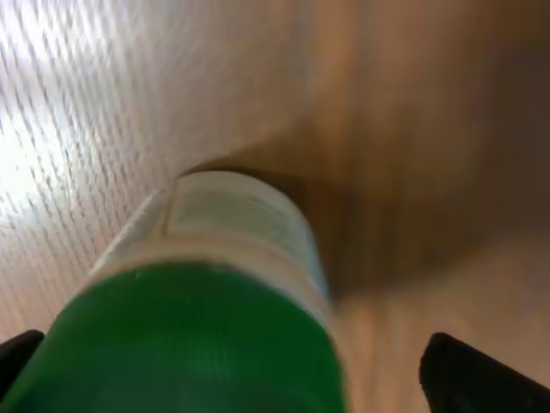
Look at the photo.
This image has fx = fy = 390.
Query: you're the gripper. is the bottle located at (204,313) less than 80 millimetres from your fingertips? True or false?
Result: True
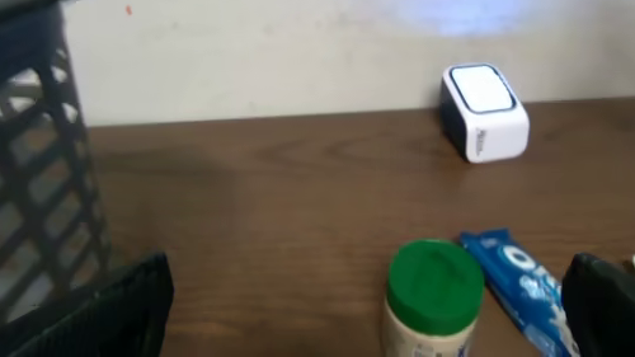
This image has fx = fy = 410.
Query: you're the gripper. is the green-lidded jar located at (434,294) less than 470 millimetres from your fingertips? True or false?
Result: True
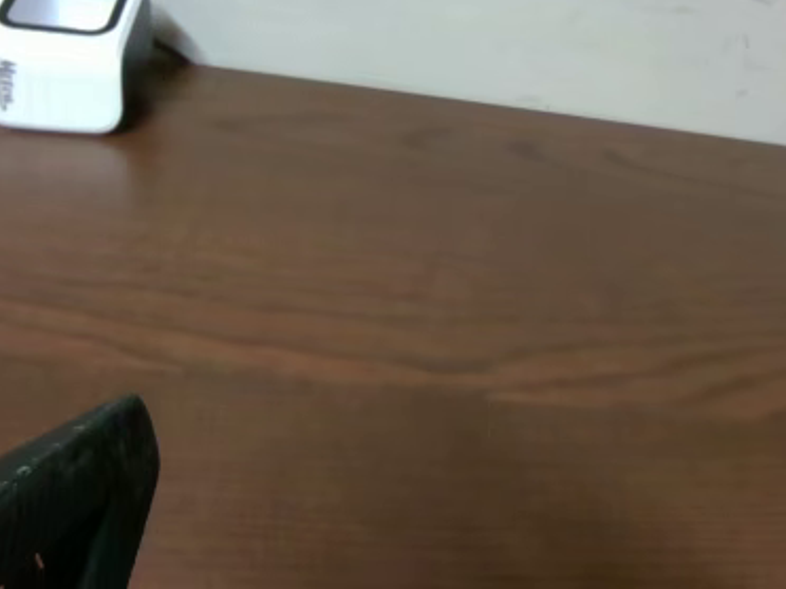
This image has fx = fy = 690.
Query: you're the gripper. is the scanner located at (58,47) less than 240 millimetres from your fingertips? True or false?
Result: False
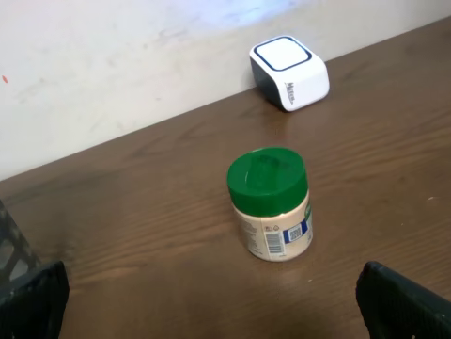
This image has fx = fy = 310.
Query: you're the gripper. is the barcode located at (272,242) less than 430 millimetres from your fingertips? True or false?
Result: True
